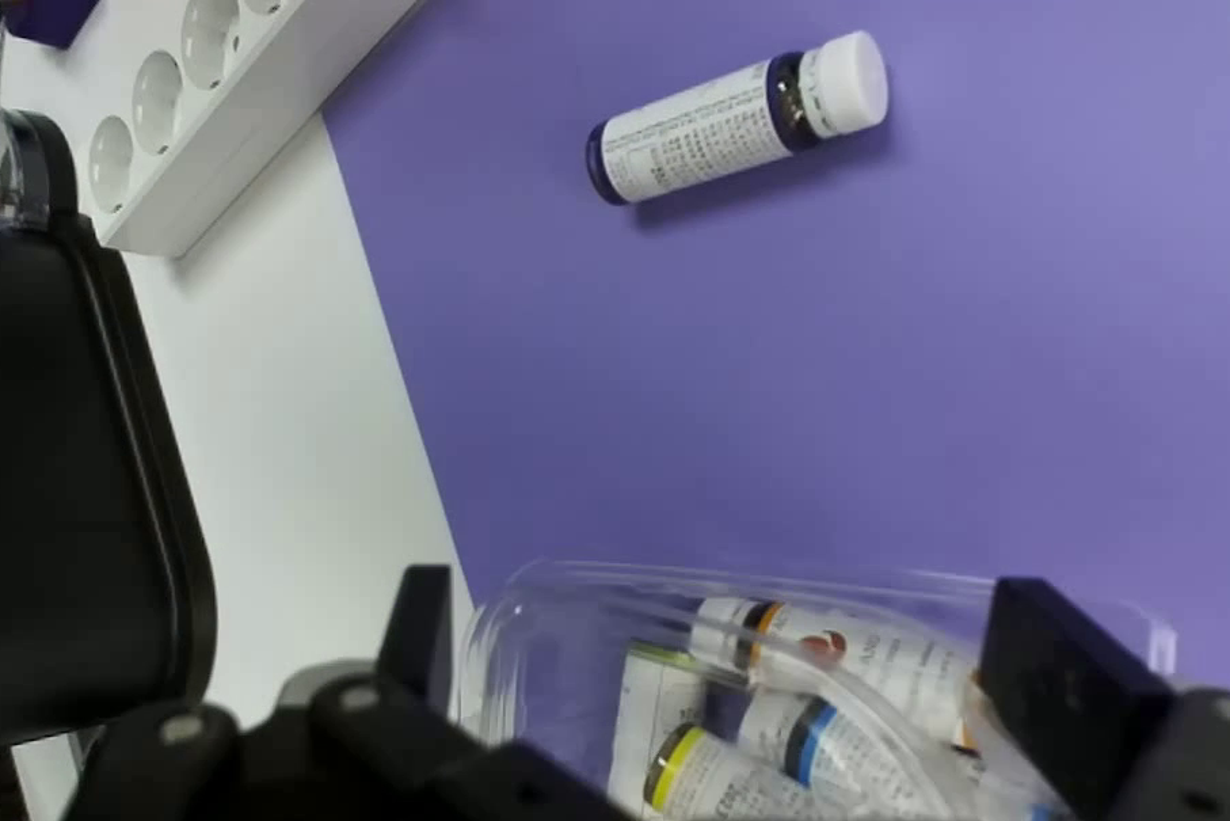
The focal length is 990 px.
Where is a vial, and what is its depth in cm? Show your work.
Pixel: (807, 97)
Edge pixels: (588, 173), (884, 70)
Apparent size = √((884 − 588)² + (173 − 70)²) = 313 px
Real size ≈ 8.1 cm
Distance = focal length × real size / apparent size = 990 × 8.1 / 313 = 25.6 cm
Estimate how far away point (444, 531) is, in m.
0.361
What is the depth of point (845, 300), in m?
0.261
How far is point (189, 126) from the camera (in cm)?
38.2
